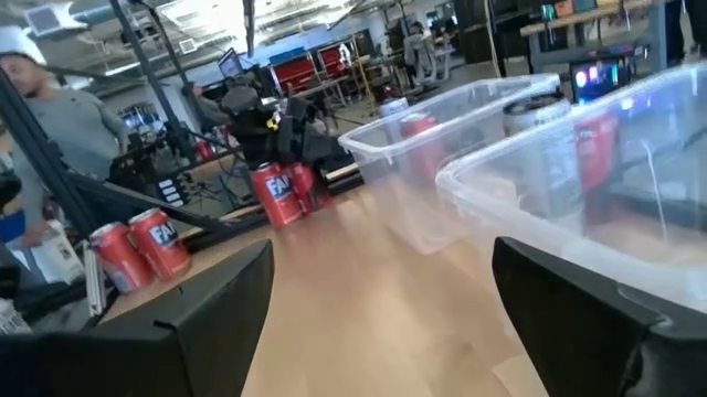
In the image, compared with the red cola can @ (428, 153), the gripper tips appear lower.
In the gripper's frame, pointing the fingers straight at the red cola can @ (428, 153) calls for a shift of 7.2 centimeters right and 3.7 centimeters down.
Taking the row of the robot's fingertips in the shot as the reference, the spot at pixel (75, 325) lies below it.
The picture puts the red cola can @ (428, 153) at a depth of 39.9 centimeters.
